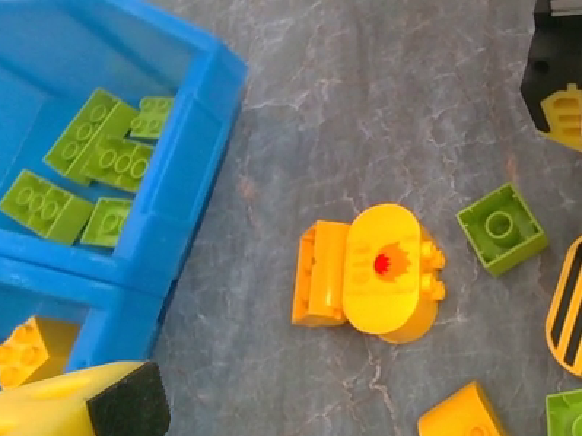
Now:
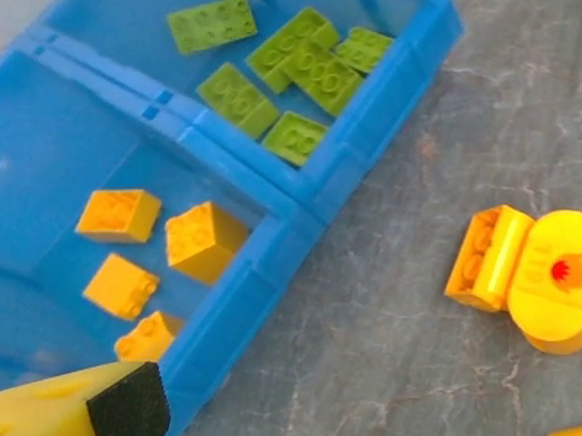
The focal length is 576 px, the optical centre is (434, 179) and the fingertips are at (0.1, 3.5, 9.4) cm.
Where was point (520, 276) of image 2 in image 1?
[347, 281]
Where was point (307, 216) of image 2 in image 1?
[132, 295]
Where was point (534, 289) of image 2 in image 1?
[363, 289]
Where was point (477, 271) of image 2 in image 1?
[309, 290]
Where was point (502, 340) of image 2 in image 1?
[359, 347]
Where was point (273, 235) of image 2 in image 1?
[101, 326]
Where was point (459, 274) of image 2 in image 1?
[299, 299]
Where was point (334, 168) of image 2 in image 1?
[148, 239]
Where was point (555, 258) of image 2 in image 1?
[374, 254]
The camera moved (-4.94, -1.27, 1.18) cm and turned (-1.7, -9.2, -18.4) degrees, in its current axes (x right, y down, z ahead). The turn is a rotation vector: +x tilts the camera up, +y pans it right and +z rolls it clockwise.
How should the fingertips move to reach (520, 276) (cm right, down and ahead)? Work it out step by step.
Same point in image 1: (347, 281)
Lens distortion: small
With the camera's turn undone = (347, 281) rotated by (1.7, 9.2, 18.4) degrees = (414, 245)
Disparity in x = 414 - 520 = -106 px
Pixels from centre = 414 - 434 = -20 px
Depth = (focal length · move right - pixels from centre · move ahead) / disparity = (576 · (-4.94) - (-20) · 1.18) / (-106) = (-2845.44 - (-23.6)) / (-106) = -2821.84 / (-106) = 26.6 cm
Right of the camera = (x - centre x) · depth / focal length = (520 - 434) · 26.6 / 576 = 4.0 cm
Down from the camera = (y - centre y) · depth / focal length = (276 - 179) · 26.6 / 576 = 4.5 cm
From the fingertips = (right, down, depth) - fingertips = (4.0, 4.5, 26.6) - (0.1, 3.5, 9.4) = (3.9, 1.0, 17.2) cm
Between the fingers? no
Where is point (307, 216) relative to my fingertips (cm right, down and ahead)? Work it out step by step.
Same point in image 1: (132, 295)
Lens distortion: small
With the camera's turn undone = (132, 295) rotated by (1.7, 9.2, 18.4) degrees = (225, 190)
Disparity in x = 225 - 307 = -82 px
Pixels from centre = 225 - 434 = -209 px
Depth = (focal length · move right - pixels from centre · move ahead) / disparity = (576 · (-4.94) - (-209) · 1.18) / (-82) = (-2845.44 - (-246.62)) / (-82) = -2598.82 / (-82) = 31.7 cm
Right of the camera = (x - centre x) · depth / focal length = (307 - 434) · 31.7 / 576 = -7.0 cm
Down from the camera = (y - centre y) · depth / focal length = (216 - 179) · 31.7 / 576 = 2.0 cm
From the fingertips = (right, down, depth) - fingertips = (-7.0, 2.0, 31.7) - (0.1, 3.5, 9.4) = (-7.1, -1.5, 22.3) cm
Between the fingers? no
